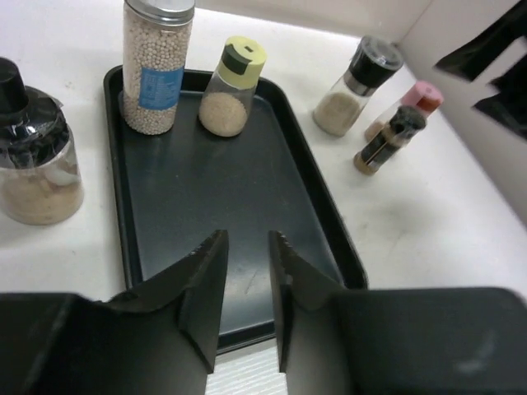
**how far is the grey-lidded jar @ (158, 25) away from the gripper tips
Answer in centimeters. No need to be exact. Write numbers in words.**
twenty-two centimetres

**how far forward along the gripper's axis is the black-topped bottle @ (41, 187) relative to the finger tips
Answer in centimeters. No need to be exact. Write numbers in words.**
eight centimetres

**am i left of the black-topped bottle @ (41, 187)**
no

